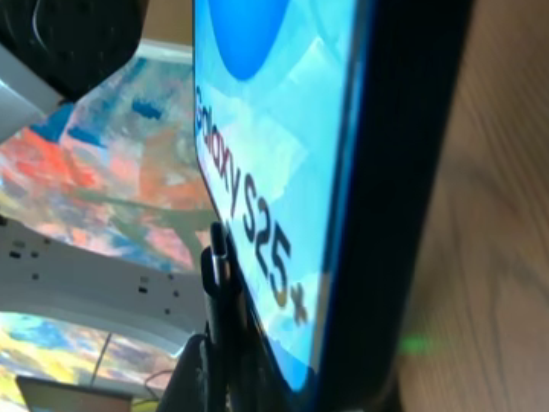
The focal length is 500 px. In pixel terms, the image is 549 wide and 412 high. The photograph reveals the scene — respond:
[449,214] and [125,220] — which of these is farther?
[125,220]

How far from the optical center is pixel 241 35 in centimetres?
6.5

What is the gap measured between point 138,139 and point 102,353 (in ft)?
3.237

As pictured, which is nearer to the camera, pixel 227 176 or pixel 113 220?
pixel 227 176

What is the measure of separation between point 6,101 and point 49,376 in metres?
1.889

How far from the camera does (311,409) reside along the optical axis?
48 millimetres

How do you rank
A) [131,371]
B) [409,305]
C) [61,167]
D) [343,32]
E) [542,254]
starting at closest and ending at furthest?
[343,32] < [542,254] < [409,305] < [61,167] < [131,371]

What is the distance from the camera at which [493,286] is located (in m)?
0.343

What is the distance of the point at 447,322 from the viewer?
1.267ft

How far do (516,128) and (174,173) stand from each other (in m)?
0.848

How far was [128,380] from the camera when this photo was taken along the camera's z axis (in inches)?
71.88

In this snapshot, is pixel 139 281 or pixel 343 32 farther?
pixel 139 281

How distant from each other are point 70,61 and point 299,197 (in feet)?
0.693

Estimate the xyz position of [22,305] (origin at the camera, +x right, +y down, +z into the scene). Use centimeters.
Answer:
(-19.7, 7.8, 36.9)

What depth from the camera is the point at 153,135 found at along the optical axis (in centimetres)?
101.5

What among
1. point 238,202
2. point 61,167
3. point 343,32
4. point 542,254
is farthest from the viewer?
point 61,167

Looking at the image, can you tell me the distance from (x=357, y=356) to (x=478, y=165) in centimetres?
36.0

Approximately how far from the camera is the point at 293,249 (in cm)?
4.8

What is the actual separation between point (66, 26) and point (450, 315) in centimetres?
32.3

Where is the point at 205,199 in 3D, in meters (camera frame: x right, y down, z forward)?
(-0.167, -0.017, 1.165)

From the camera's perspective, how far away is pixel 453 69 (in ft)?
0.116

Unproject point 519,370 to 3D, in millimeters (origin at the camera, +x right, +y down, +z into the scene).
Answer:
(143, 96, 312)

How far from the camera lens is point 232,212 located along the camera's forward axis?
0.247 ft
